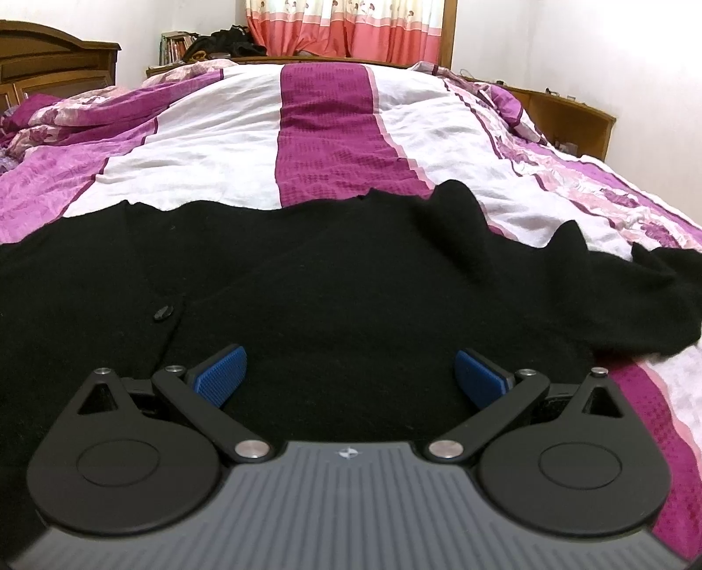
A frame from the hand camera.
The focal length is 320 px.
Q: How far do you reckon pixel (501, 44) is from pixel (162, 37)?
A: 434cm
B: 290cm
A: B
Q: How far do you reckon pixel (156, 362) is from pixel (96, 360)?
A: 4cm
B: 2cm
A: A
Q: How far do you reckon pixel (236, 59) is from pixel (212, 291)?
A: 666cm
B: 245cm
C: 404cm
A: B
